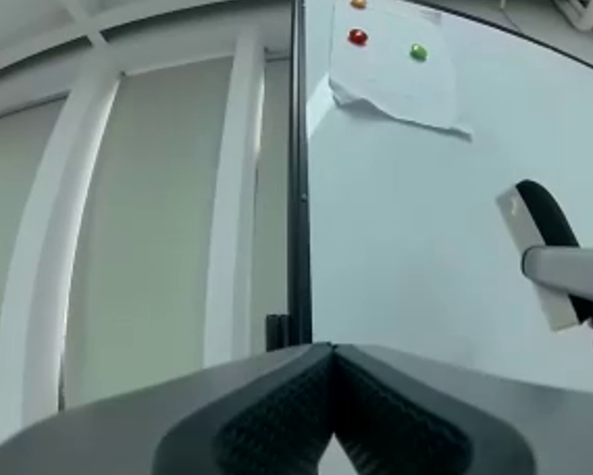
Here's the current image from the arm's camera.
the depth at the point at (552, 30)?
approx. 117.8 centimeters
How far back is the point at (38, 194) relative to the eraser near (548, 221), as seen by the camera? (Use "unknown" if it's out of view.)
approx. 109.6 centimeters
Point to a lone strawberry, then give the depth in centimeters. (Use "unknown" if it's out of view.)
unknown
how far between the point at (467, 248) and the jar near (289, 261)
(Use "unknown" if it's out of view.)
unknown
